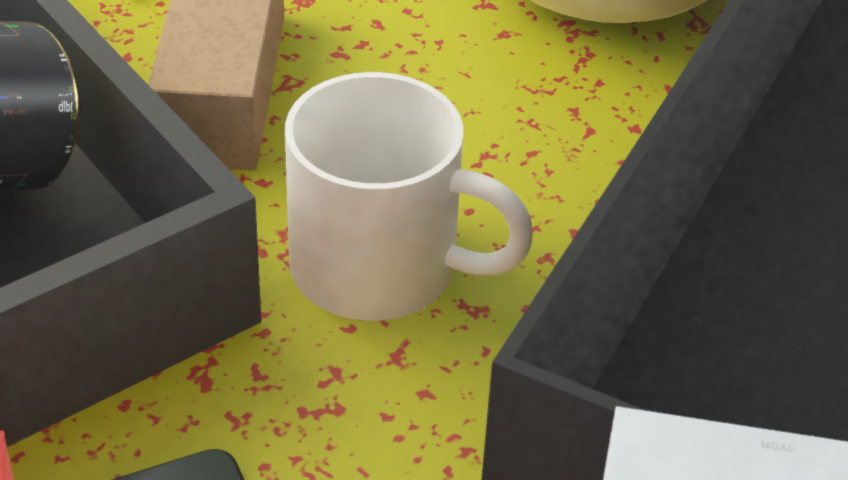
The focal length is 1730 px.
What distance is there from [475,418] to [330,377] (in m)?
0.07

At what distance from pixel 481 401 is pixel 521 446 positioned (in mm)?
123

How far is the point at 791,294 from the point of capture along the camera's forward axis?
0.78m

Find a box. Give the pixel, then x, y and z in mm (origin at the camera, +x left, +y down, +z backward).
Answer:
(220, 72), at (95, -78, -807)

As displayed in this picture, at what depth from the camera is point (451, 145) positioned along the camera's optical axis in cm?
75.1

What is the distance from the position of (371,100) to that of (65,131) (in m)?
0.13

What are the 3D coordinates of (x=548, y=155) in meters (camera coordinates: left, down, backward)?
(-0.061, -0.041, -0.843)

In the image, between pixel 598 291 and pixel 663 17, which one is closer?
pixel 598 291

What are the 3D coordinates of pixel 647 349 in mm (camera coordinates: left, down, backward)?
(-97, 48, -750)

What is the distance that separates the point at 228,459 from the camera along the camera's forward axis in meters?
0.69

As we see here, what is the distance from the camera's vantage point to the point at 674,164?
72.5 centimetres

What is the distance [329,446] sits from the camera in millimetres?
710

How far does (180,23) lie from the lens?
832 millimetres

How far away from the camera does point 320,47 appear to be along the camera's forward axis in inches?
35.36

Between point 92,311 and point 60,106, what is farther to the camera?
point 60,106

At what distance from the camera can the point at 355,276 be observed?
0.74 meters

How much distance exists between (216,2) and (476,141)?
14.4 centimetres
